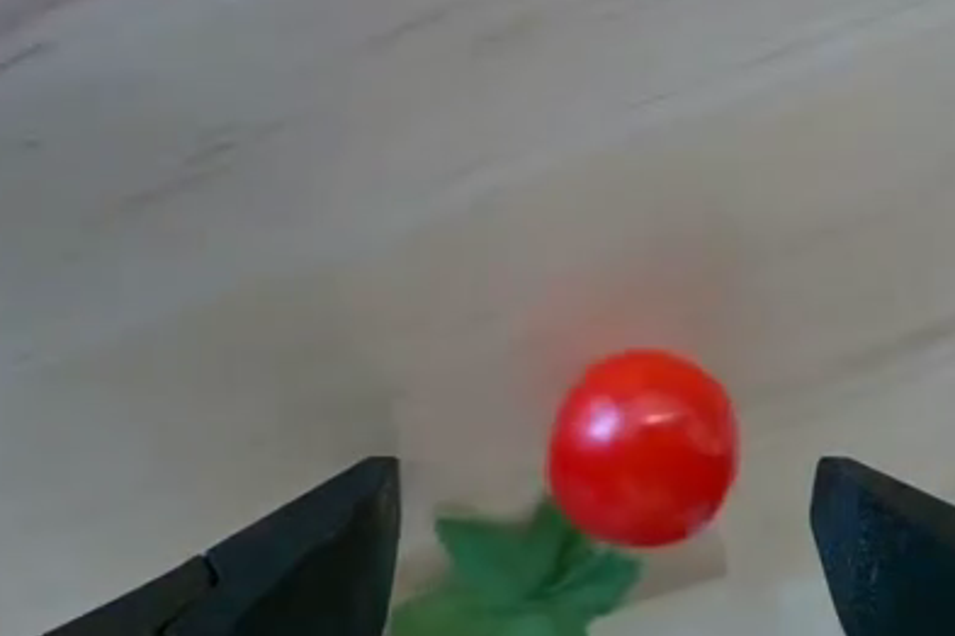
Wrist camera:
Q1. If each half of the frame held a separate inventory, which half's inventory, right or left, would be missing the glossy red ball?
A1. left

Q2. To move the glossy red ball away from the middle of the image, do I slide it right or left?
A2. right

